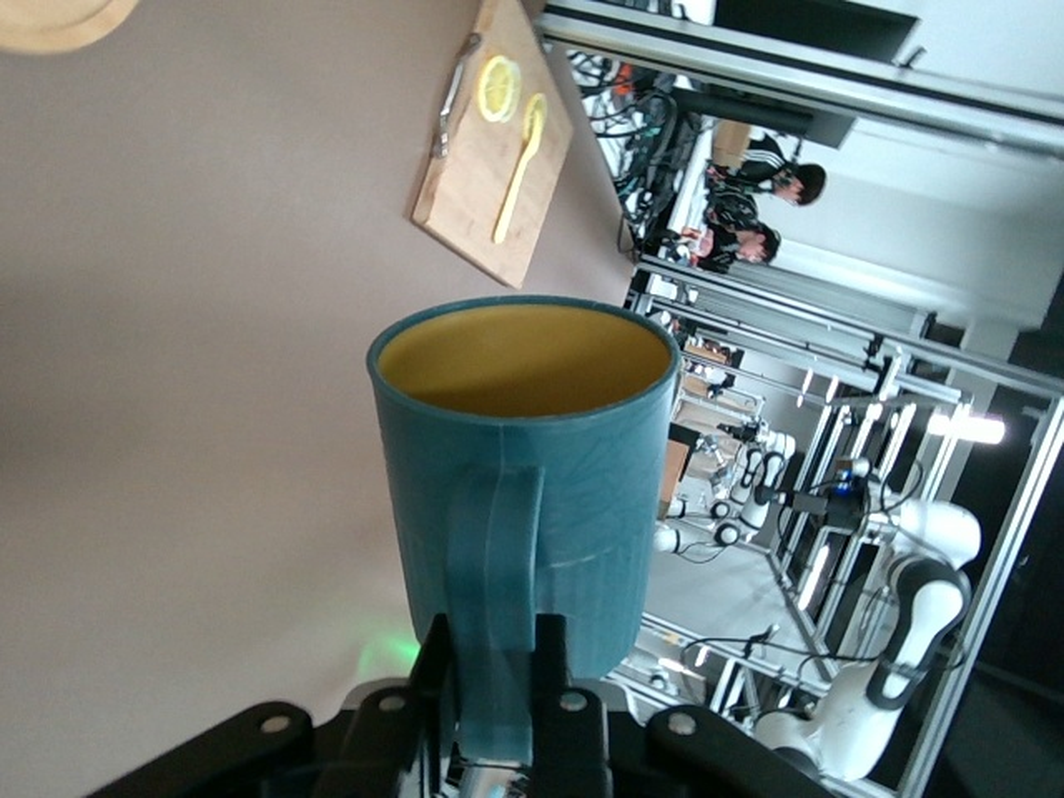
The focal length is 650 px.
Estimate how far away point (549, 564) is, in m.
0.141
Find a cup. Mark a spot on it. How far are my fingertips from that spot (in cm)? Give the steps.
Where the fingertips would meet: pixel (496, 649), depth ~ 16.4 cm
Cup: pixel (501, 499), depth ~ 12.4 cm
Ahead = object depth - fingertip depth = 12.4 - 16.4 = -4.0 cm
Right of the fingertips ~ 0.3 cm
Down from the fingertips ~ -4.4 cm
Total distance = sqrt(ahead**2 + right**2 + down**2) = sqrt((-4.0)**2 + 0.3**2 + (-4.4)**2) = 6.0 cm
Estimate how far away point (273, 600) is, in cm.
59.5
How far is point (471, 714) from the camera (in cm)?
13.3
